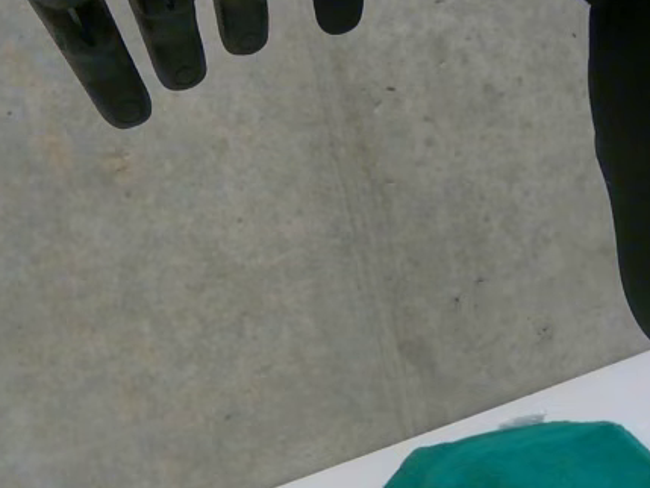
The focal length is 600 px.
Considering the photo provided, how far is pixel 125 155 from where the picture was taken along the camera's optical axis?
0.663 m

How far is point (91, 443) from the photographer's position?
66.9 centimetres

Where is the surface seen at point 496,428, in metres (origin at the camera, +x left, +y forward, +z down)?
(-0.211, 0.715, 0.227)

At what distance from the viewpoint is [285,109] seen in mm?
696

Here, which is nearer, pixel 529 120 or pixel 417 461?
pixel 417 461

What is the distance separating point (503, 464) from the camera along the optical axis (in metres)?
0.510

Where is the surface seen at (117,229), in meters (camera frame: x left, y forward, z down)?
(0.226, 0.664, -0.015)

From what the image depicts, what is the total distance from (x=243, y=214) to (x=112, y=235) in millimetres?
143

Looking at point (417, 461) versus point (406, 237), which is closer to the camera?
point (417, 461)

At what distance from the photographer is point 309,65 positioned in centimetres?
69.9

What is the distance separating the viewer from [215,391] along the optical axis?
694 millimetres

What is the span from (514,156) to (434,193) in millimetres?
121

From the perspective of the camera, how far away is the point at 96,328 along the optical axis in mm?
665

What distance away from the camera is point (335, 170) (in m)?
0.711

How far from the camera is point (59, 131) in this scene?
648 mm

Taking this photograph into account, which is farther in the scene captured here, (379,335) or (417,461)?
(379,335)

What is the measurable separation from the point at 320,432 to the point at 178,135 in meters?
0.387

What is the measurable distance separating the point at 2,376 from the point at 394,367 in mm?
441

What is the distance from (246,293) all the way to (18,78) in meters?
0.328

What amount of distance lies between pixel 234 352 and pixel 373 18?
427 mm

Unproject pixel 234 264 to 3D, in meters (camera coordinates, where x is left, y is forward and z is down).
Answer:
(0.104, 0.692, 0.024)
